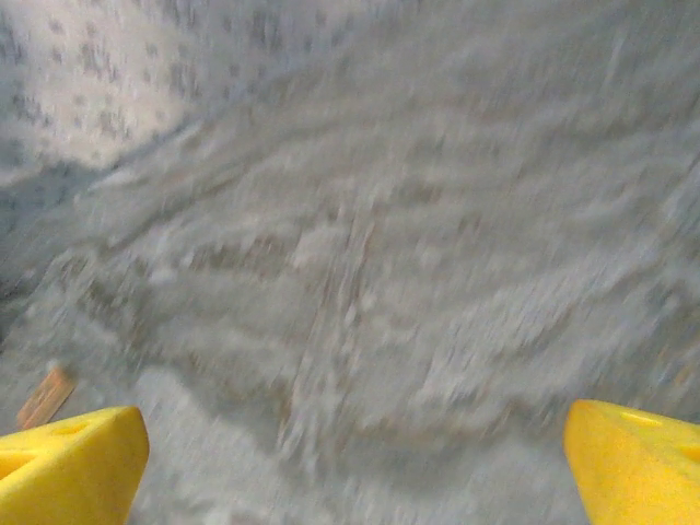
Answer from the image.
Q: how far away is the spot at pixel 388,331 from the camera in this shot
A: 28.3 centimeters
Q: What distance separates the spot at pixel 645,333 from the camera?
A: 21.7 centimeters
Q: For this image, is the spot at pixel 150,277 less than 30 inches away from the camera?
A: yes
